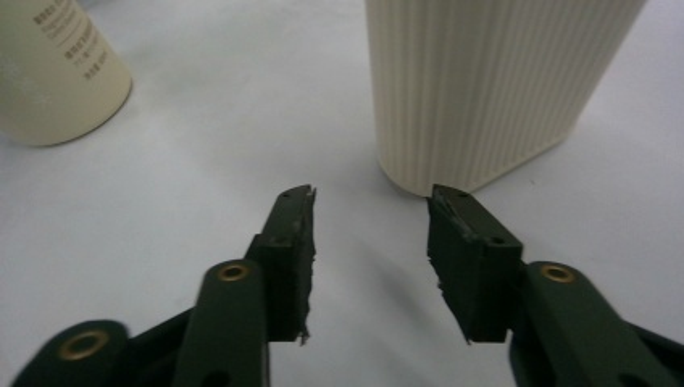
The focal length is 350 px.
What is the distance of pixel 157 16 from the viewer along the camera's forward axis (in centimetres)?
27.7

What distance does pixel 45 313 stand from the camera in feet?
0.49

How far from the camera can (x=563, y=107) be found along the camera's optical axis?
0.448ft

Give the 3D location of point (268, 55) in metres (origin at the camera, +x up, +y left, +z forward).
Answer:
(0.089, 0.047, 0.228)

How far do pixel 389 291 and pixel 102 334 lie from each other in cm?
9.8

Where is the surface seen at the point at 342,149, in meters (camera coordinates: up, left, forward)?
(0.022, -0.001, 0.176)

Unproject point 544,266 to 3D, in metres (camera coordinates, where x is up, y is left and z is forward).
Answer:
(-0.015, -0.040, 0.069)

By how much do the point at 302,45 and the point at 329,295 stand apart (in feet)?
0.54

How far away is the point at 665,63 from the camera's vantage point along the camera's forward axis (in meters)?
0.18

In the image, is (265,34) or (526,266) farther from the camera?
(265,34)

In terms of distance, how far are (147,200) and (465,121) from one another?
0.15 metres

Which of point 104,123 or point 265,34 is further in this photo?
point 265,34

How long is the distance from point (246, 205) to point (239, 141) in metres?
0.04

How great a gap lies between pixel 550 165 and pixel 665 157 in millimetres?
47

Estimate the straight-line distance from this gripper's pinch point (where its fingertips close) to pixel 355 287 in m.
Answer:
0.04

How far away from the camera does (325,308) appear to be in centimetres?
13.4

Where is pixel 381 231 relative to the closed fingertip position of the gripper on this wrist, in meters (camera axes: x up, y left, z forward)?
(-0.010, -0.008, 0.036)

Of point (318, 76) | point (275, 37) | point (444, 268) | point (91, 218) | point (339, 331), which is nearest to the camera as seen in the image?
point (444, 268)

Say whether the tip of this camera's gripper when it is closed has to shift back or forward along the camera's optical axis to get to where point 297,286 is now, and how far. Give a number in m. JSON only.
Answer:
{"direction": "back", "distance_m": 0.039}

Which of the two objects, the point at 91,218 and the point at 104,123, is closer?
the point at 91,218

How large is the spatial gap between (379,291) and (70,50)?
199mm

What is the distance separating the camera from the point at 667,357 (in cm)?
5.8

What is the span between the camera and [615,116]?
16.4 centimetres

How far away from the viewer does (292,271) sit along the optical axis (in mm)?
72

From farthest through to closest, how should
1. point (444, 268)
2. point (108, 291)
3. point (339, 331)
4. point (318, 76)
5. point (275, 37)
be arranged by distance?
point (275, 37) > point (318, 76) > point (108, 291) > point (339, 331) > point (444, 268)

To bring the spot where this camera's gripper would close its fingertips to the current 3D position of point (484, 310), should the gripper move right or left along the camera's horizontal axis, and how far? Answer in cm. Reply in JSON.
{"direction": "right", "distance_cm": 2.2}

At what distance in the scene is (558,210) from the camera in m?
0.14
